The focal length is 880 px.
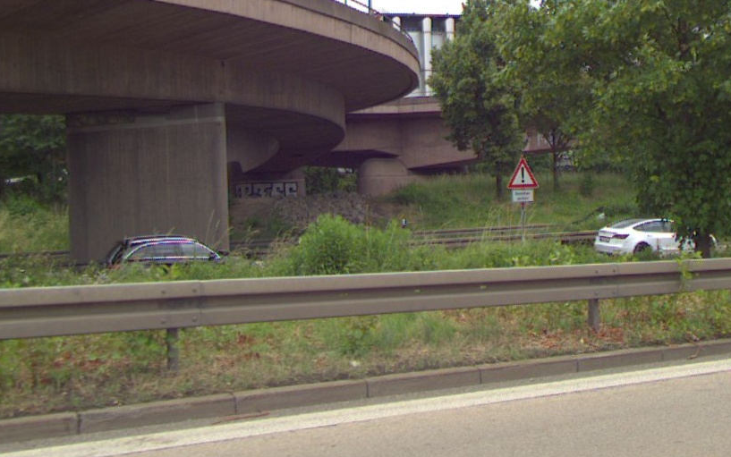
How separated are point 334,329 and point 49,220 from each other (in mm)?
37667

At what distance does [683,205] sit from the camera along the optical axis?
51.8 feet

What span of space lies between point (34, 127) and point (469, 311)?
4039 centimetres

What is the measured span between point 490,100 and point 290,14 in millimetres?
28579

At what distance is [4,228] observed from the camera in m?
41.5

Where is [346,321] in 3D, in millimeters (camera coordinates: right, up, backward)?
(-172, -804, -8039)

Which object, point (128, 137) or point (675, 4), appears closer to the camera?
point (675, 4)

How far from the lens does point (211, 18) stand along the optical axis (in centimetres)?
2403

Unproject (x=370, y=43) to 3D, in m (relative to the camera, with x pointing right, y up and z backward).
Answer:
(0.17, 6.45, -31.58)

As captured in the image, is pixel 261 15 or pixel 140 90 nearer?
pixel 261 15

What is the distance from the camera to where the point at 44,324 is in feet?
18.5

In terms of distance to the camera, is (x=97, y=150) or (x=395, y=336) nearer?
(x=395, y=336)

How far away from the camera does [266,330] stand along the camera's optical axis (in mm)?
7018

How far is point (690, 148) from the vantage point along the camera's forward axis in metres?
16.0

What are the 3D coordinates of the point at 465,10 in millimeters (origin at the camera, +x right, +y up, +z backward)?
(6231, 13092, -54267)

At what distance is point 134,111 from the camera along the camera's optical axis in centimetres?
2791

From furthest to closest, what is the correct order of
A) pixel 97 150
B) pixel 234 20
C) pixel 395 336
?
pixel 97 150
pixel 234 20
pixel 395 336

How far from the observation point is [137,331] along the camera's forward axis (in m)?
6.81

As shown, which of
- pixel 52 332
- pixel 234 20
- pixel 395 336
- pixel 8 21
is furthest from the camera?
pixel 234 20

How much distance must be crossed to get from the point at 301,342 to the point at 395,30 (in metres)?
29.0

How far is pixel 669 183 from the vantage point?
52.7ft

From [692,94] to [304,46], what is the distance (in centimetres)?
1795

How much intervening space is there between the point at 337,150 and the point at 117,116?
5037 cm
